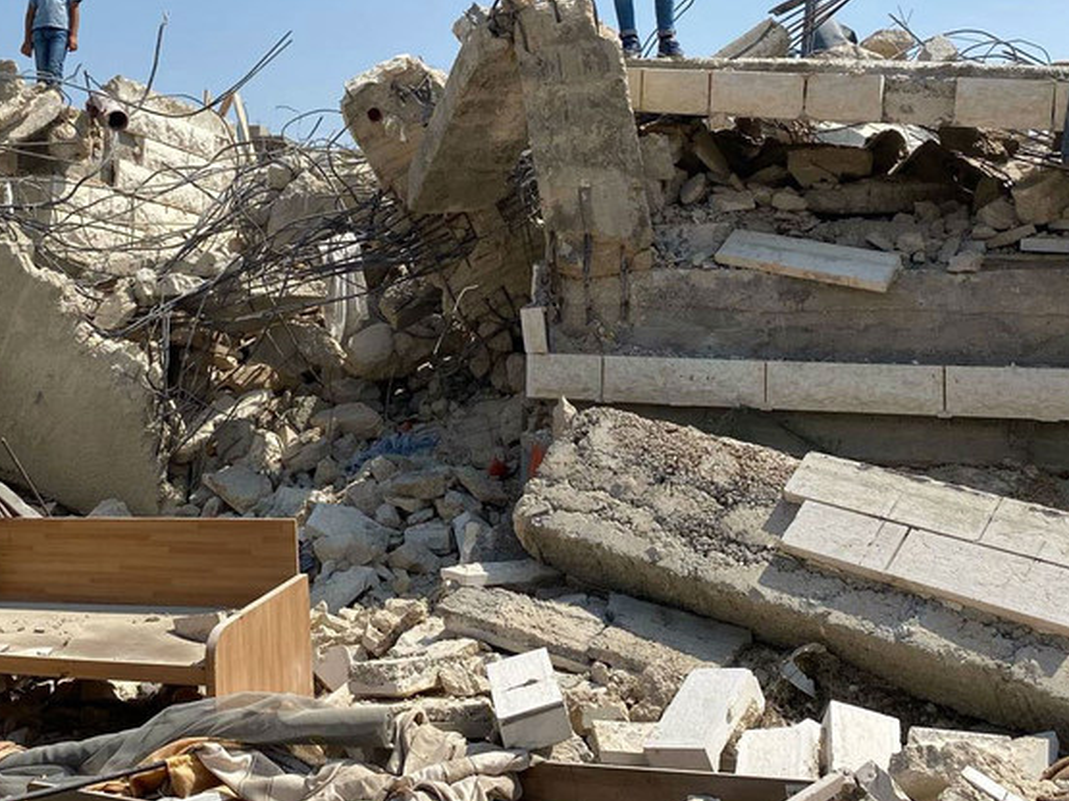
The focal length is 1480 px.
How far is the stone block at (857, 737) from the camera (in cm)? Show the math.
Edge pixels: (821, 737), (902, 737)
Physical span ≈ 25.5 cm
Apparent span = 902 - 821 = 81 px
Depth = focal length × physical span / apparent span = 1480 × 25.5 / 81 = 465.9 cm
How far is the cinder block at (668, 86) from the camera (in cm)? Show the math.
Edge pixels: (628, 88), (709, 90)
Physical span ≈ 38.4 cm
Apparent span = √((709 - 628)² + (90 - 88)²) = 81 px
Depth = focal length × physical span / apparent span = 1480 × 38.4 / 81 = 701.6 cm
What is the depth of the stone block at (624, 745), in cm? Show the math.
Edge pixels: (586, 737), (652, 736)
Physical span ≈ 20.6 cm
Apparent span = √((652 - 586)² + (737 - 736)²) = 66 px
Depth = focal length × physical span / apparent span = 1480 × 20.6 / 66 = 461.9 cm
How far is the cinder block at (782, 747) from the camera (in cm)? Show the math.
Edge pixels: (735, 750), (821, 750)
Physical span ≈ 26.2 cm
Apparent span = 821 - 735 = 86 px
Depth = focal length × physical span / apparent span = 1480 × 26.2 / 86 = 450.9 cm
